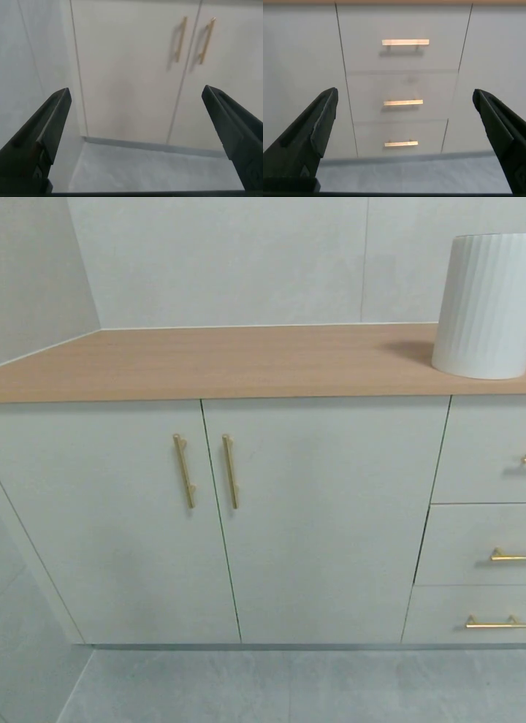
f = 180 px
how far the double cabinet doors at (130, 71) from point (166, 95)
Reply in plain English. Estimated: 17.1 centimetres.
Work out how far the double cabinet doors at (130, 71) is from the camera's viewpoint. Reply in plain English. Maybe 65.2 centimetres.
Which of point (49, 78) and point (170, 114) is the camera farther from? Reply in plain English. Point (170, 114) sits farther back.
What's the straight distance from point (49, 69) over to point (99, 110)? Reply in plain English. Just about 30.1 centimetres.
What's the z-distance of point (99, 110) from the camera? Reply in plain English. Close to 76.3 centimetres.
